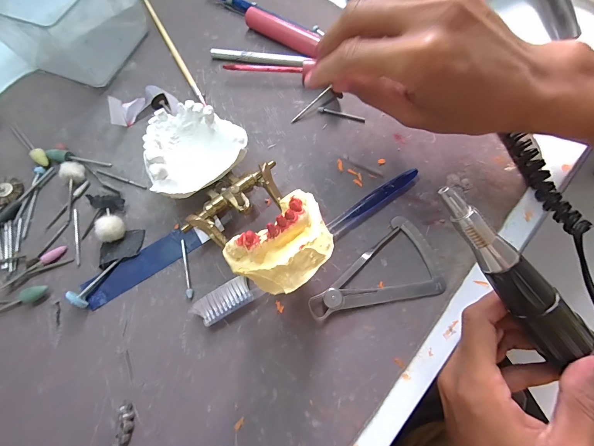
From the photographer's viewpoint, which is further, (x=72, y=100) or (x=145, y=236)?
(x=72, y=100)

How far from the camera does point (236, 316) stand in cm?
20.4

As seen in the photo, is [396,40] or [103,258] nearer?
[396,40]

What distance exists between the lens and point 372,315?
205mm

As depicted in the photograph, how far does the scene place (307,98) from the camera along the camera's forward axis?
266 millimetres

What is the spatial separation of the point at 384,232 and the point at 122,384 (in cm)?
20.3

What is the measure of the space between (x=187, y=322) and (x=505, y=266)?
195mm

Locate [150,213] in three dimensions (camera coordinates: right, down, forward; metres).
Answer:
(-0.112, -0.008, 0.227)

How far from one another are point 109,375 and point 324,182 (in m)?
0.197

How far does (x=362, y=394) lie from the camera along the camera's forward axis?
190 mm

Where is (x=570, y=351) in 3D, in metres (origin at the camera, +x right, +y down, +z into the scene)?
(0.150, 0.071, 0.164)

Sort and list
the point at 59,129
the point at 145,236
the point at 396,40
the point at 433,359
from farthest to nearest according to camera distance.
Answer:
the point at 59,129 → the point at 145,236 → the point at 433,359 → the point at 396,40

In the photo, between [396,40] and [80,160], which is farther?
[80,160]

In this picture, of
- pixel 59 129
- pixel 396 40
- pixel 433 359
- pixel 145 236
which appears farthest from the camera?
pixel 59 129

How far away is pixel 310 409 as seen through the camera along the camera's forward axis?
18.6cm

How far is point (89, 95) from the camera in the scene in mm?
260

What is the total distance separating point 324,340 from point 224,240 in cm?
9.4

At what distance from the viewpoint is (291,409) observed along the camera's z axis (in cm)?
18.6

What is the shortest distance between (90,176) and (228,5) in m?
0.213

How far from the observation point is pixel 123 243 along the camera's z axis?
0.214 meters

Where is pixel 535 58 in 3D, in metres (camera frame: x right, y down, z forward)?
(0.143, -0.098, 0.178)

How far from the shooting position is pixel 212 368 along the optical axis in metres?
0.192

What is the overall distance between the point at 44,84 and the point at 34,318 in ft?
0.660
